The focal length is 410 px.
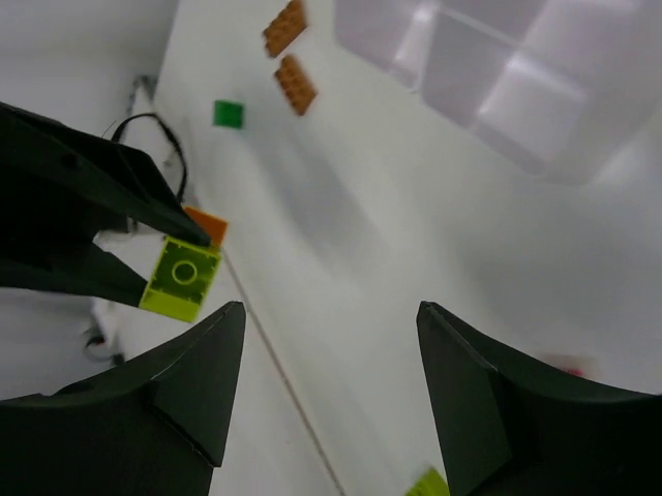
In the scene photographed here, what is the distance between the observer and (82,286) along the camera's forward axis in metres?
0.229

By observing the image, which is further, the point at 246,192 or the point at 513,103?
the point at 246,192

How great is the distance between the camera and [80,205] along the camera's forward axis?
0.831ft

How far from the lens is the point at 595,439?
5.1 cm

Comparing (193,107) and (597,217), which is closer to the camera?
(597,217)

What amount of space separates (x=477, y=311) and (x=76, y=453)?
0.281m

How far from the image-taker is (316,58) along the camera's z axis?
0.412 m

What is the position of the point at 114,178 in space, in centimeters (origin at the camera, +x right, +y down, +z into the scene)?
(-13.3, -4.4, 24.0)

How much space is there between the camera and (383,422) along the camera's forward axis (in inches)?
14.59

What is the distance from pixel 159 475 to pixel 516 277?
0.833 feet

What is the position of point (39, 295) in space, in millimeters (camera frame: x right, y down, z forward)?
(-895, 126, 1206)

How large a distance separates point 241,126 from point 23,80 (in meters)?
0.488

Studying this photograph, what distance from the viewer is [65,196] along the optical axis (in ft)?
0.794

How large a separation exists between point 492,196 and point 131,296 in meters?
0.244

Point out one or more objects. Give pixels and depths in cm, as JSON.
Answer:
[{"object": "tray", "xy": [497, 83], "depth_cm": 27.6}]

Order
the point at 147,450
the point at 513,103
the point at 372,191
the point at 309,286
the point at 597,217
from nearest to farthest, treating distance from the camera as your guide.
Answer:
the point at 147,450, the point at 597,217, the point at 513,103, the point at 372,191, the point at 309,286

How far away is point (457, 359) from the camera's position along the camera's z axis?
103 millimetres

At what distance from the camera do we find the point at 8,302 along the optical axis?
3.805 ft
